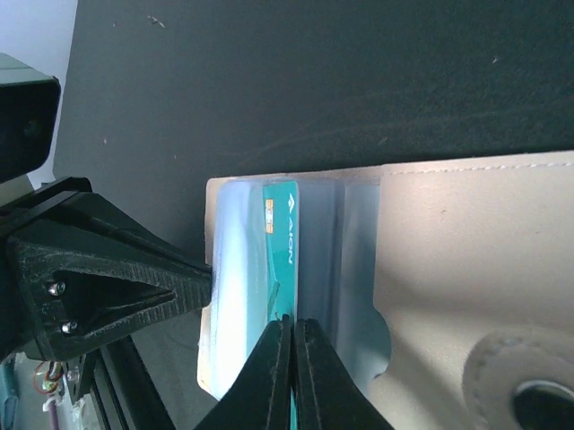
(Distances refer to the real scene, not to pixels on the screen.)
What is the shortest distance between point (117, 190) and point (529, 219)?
11.59 inches

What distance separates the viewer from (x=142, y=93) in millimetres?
268

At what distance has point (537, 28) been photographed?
0.264 feet

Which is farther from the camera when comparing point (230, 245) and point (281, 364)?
point (230, 245)

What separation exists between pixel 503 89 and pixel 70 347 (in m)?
0.189

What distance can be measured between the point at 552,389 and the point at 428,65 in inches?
3.34

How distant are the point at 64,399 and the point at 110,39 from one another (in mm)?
373

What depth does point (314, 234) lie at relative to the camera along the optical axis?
0.113m

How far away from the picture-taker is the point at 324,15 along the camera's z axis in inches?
5.16

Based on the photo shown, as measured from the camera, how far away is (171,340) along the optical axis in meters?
0.205

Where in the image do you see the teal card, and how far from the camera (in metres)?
[285,243], 0.099 metres

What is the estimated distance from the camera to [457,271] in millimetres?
87

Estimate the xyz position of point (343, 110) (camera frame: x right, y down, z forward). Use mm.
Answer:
(21, -37, 122)

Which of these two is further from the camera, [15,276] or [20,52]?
[20,52]

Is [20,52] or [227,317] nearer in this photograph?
[227,317]

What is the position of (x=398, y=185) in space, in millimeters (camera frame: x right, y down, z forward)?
(33, -9, 100)

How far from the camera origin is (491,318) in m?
0.081

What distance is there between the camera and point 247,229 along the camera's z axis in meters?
0.140
